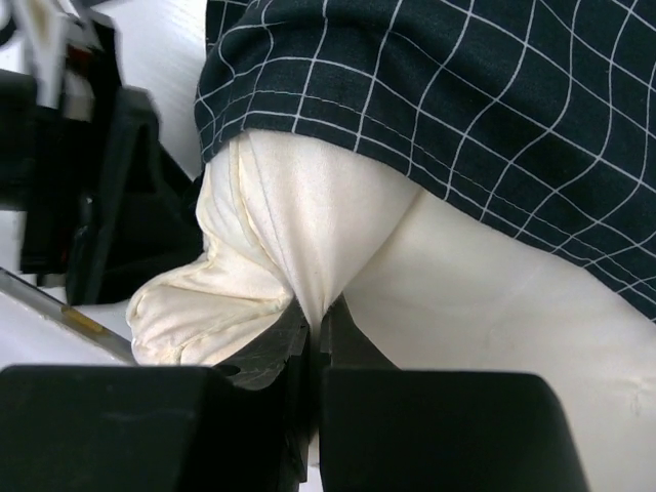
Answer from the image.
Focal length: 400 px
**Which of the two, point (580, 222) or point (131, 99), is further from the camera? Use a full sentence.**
Comparing how far point (580, 222) and point (131, 99) are from the camera, the farther is point (580, 222).

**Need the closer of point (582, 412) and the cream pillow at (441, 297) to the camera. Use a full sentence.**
Of the two, point (582, 412) and the cream pillow at (441, 297), the one nearest the camera is the cream pillow at (441, 297).

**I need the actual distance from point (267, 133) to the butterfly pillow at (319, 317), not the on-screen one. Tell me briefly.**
The camera can't see the butterfly pillow from here.

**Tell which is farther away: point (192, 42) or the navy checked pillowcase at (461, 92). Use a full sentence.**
Of point (192, 42) and the navy checked pillowcase at (461, 92), the one farther from the camera is point (192, 42).

